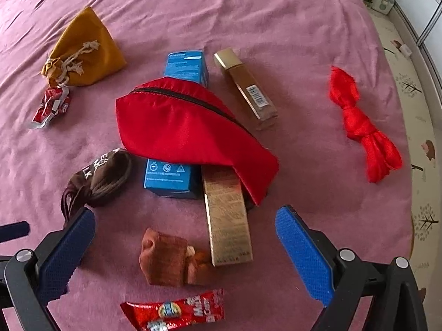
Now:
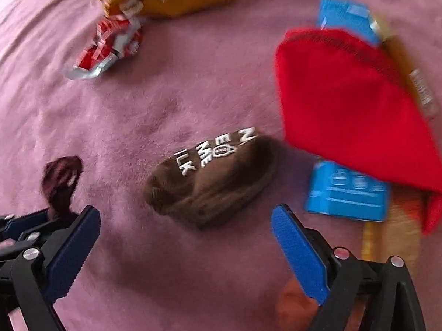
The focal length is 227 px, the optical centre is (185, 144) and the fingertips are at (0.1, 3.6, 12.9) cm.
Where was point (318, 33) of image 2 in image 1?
[142, 86]
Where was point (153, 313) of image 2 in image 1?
[78, 275]
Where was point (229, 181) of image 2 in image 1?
[105, 178]
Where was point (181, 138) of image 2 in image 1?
[88, 159]
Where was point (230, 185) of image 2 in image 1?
[107, 180]
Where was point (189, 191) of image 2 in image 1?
[88, 187]
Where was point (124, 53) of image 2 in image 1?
[58, 112]
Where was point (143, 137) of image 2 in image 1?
[69, 161]
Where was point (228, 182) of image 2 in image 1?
[104, 179]
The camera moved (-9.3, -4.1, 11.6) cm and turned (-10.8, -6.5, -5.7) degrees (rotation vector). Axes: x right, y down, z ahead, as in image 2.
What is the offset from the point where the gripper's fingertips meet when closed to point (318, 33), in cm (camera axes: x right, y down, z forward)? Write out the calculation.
Match in image 1: (142, 86)
Lens distortion: too large to triangulate
Estimated depth ≈ 11.2 cm
Right of the camera ≈ 8.4 cm
Down from the camera ≈ -7.0 cm
From the fingertips = (right, down, depth) − fingertips = (8.4, -7.0, 11.2) − (0.1, 3.6, 12.9) = (8.3, -10.6, -1.7) cm
Between the fingers? no
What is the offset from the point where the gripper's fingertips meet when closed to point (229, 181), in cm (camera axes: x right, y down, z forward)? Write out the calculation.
Match in image 1: (105, 178)
Lens distortion: too large to triangulate
Estimated depth ≈ 14.6 cm
Right of the camera = (x − centre x) × depth ÷ focal length = (229 − 185) × 14.6 ÷ 227 = 2.8 cm
Down from the camera = (y − centre y) × depth ÷ focal length = (181 − 144) × 14.6 ÷ 227 = 2.4 cm
From the fingertips = (right, down, depth) − fingertips = (2.8, 2.4, 14.6) − (0.1, 3.6, 12.9) = (2.7, -1.2, 1.7) cm
Between the fingers? no
